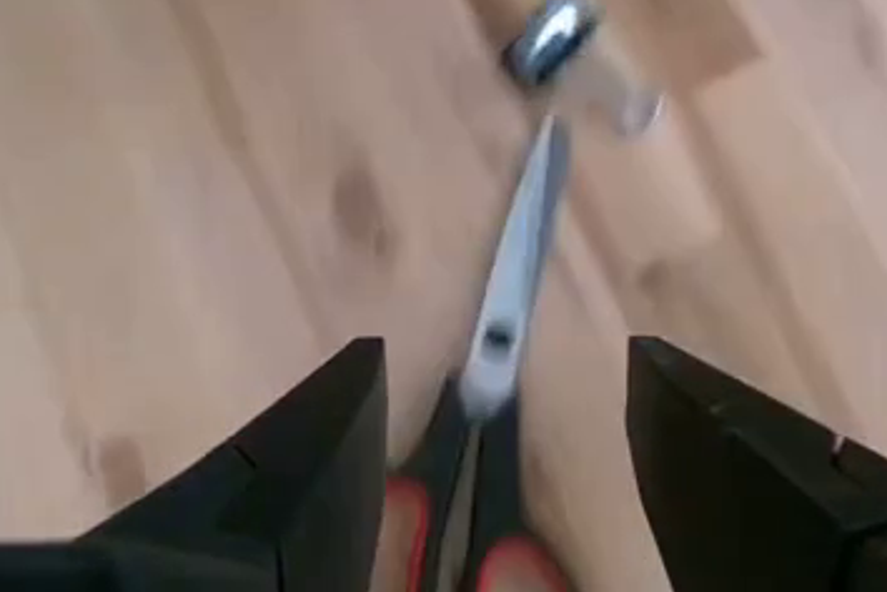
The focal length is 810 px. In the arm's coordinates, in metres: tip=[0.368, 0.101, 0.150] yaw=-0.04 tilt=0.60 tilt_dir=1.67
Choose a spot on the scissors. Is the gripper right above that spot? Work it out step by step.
Scissors: pixel (479, 402)
Spot straight below the gripper: (520, 399)
Offset right in the image ≈ -0.013 m
Offset up in the image ≈ -0.002 m
Image right, in the arm's axes = (cos(yaw), sin(yaw)) = (cos(-0.04), sin(-0.04)) = (0.999, -0.040)
Image up, in the arm's axes = (-sin(yaw), cos(yaw)) = (0.040, 0.999)
Move = offset right * image right + offset up * image up = -0.013 * (0.999, -0.040) + (-0.002) * (0.040, 0.999) = (-0.013, -0.001) m
New position = tip + move = (0.368, 0.101) + (-0.013, -0.001) = (0.355, 0.100) m
Length of the move = sqrt((-0.013)^2 + (-0.001)^2) = 0.013 m
Lined up (within 0.02 m)? 0.013 < 0.02, so yes
